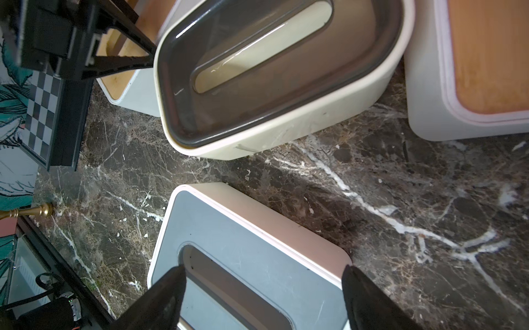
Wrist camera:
(1) Could you work out how far sideways the hand must move to line up with the grey-lidded tissue box at [229, 216] in millimeters? Digits only. Count right as positive.
Solution: -28
(2) Determine the axial distance between the fingertips and the grey-lidded tissue box at [229, 216]. Answer in millimeters. Digits only.
Solution: 61
